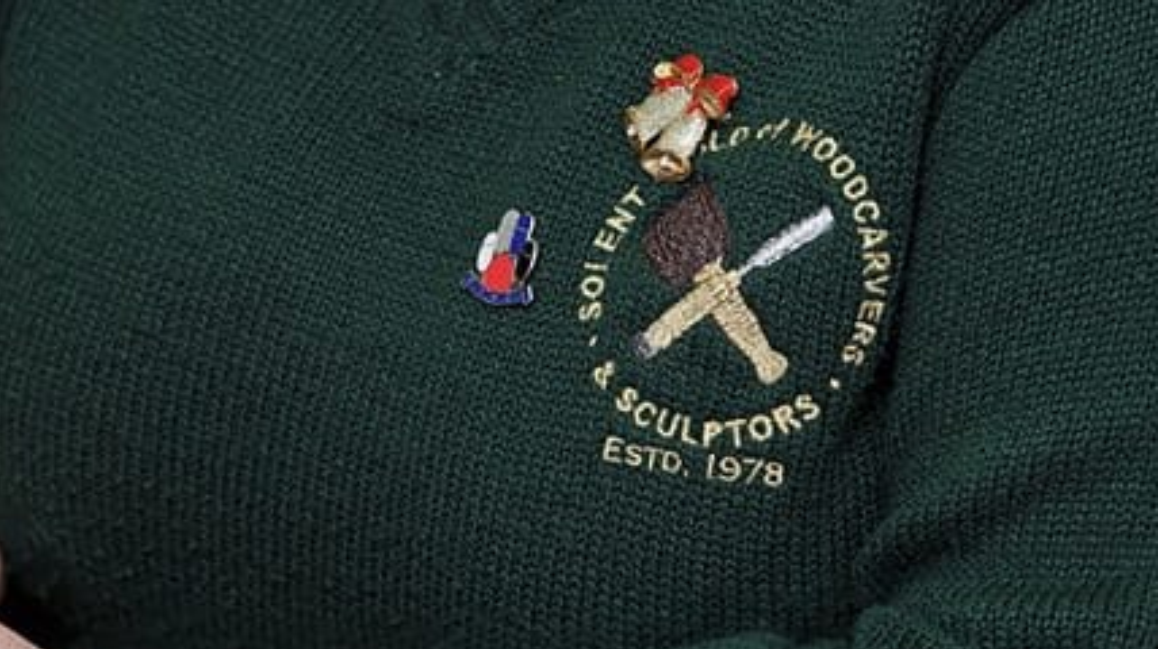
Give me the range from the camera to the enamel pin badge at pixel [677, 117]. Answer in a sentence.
Relative to the camera, the enamel pin badge at pixel [677, 117] sits at a depth of 1.2 m.
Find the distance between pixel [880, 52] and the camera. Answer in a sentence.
From the viewpoint of this photo, pixel [880, 52] is 1.2 m away.
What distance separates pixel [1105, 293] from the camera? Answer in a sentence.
The camera sees pixel [1105, 293] at a depth of 1.2 m.
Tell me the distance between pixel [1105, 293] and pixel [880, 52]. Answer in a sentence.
distance from pixel [1105, 293] to pixel [880, 52] is roughly 0.1 m
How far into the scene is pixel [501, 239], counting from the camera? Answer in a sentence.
The camera depth at pixel [501, 239] is 1.3 m.
